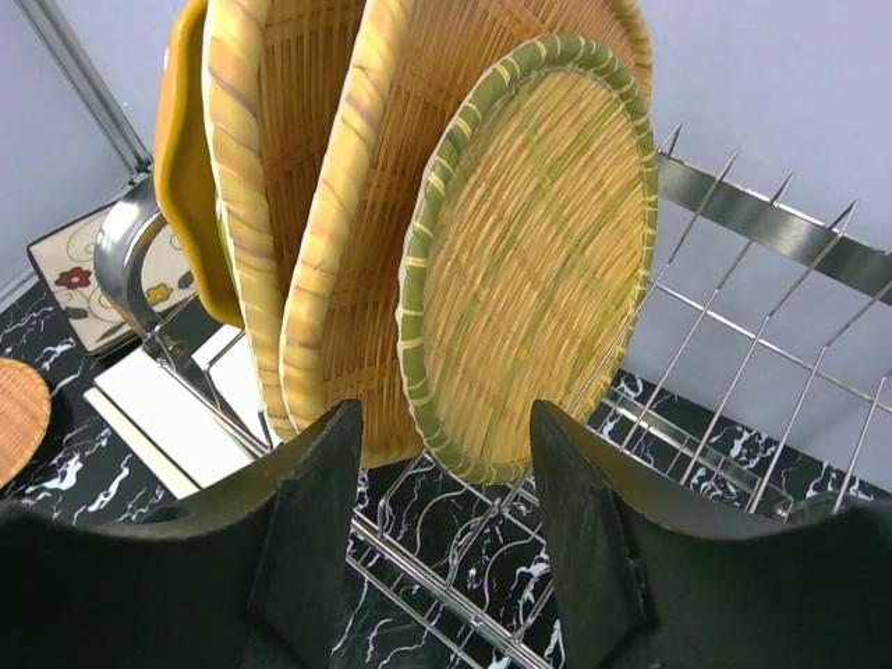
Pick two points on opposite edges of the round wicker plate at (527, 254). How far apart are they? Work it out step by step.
Physical size ≈ 16.5 cm
Opposite edges: (461, 477), (593, 41)
Size in pixels = √((593 − 461)² + (477 − 41)²) = 456 px
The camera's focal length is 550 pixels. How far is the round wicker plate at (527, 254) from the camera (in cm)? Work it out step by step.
Depth = focal length × physical size ÷ size in pixels = 550 × 16.5 ÷ 456 = 19.9 cm
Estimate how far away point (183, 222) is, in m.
0.182
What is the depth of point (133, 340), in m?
0.640
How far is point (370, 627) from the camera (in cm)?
50.7
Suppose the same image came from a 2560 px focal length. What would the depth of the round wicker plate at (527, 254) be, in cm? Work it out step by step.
Depth = focal length × physical size ÷ size in pixels = 2560 × 16.5 ÷ 456 = 92.6 cm
